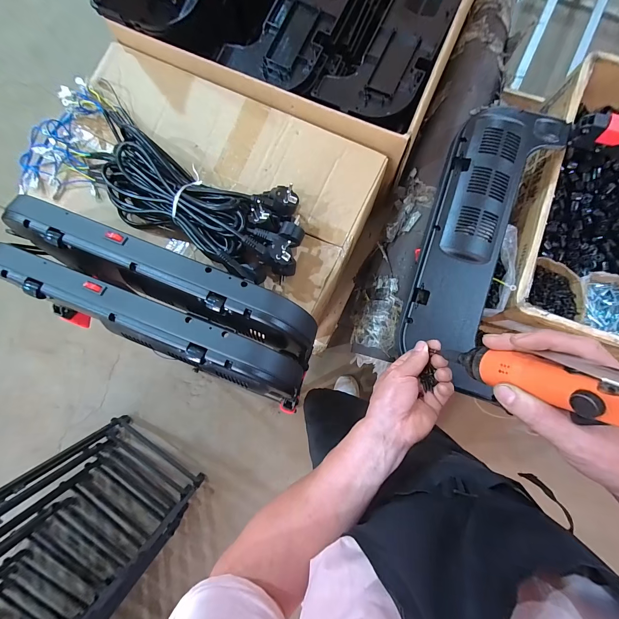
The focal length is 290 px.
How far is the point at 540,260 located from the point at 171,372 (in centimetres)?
143.2

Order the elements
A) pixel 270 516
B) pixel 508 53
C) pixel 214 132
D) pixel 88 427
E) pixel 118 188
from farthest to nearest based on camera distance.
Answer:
pixel 88 427 → pixel 508 53 → pixel 214 132 → pixel 118 188 → pixel 270 516

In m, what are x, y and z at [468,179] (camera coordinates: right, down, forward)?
(0.261, -0.213, 0.477)

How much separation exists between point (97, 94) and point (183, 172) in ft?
0.670

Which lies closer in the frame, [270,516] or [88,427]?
[270,516]

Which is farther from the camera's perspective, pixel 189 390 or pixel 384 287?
pixel 189 390

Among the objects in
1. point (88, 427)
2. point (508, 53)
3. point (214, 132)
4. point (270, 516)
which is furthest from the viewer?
point (88, 427)

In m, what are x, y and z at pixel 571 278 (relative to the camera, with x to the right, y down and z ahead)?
(0.550, -0.066, 0.610)

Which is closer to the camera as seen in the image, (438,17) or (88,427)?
(438,17)

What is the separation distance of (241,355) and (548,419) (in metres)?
0.310

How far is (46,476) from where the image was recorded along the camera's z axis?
1.080 metres

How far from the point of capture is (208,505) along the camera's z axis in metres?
1.331

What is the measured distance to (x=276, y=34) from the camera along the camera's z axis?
51.6 cm

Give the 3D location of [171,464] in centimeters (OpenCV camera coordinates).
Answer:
(-64.1, 71.6, 134.8)

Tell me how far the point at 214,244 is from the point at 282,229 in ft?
0.342

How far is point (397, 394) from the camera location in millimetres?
369

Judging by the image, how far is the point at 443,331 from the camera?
0.462 m

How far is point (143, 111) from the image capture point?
1.677 feet

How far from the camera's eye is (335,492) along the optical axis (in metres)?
0.339

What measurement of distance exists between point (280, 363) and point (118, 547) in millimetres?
1636

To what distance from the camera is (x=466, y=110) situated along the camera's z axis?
54.3 cm

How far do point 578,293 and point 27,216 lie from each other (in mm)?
954

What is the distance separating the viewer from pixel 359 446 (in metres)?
0.360
